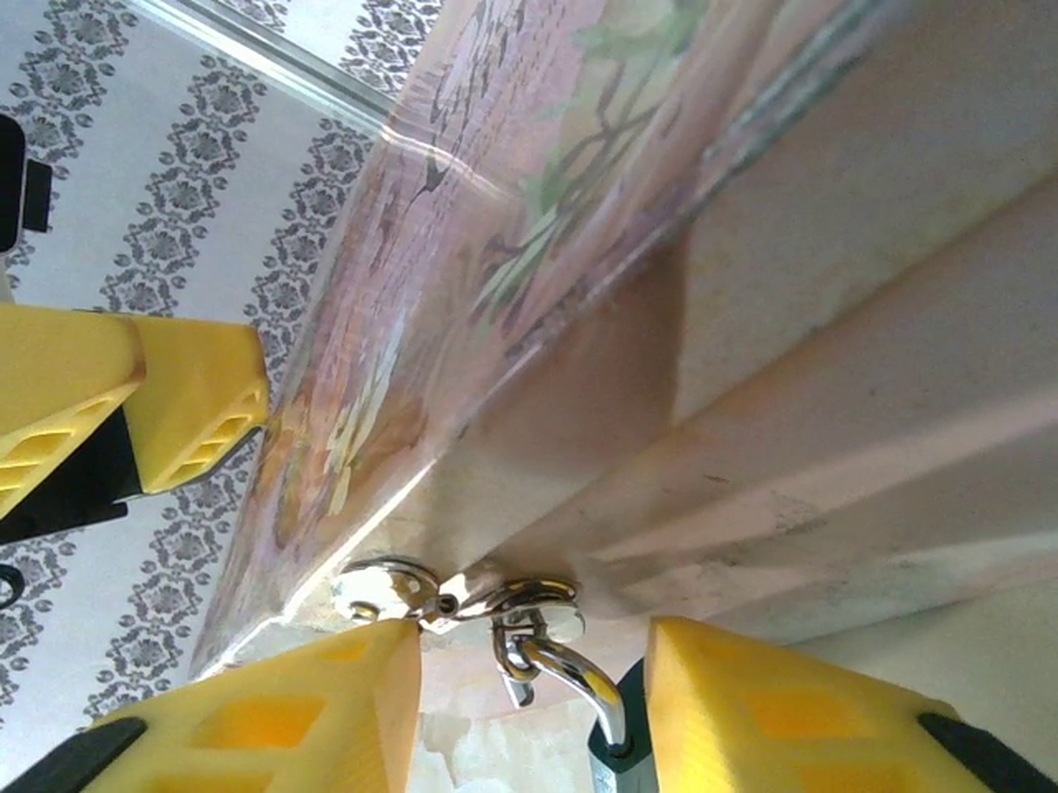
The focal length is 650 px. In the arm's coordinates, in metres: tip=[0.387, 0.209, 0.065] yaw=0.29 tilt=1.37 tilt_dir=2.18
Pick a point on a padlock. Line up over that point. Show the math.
Padlock: at (579, 674)
Spot straight below the gripper: (585, 661)
Gap right in the image ≈ -0.004 m
Gap up in the image ≈ 0.000 m
Image right, in the arm's axes = (cos(yaw), sin(yaw)) = (cos(0.29), sin(0.29)) = (0.958, 0.286)
Image up, in the arm's axes = (-sin(yaw), cos(yaw)) = (-0.286, 0.958)
Move = gap right × image right + gap up × image up = -0.004 × (0.958, 0.286) + 0.000 × (-0.286, 0.958) = (-0.004, -0.001) m
Goal = tip + move = (0.387, 0.209) + (-0.004, -0.001) = (0.383, 0.208) m
Length of the move = √((-0.004)² + (-0.001)²) = 0.004 m
Lined up before the move (within 0.02 m)? 0.004 < 0.02, so yes
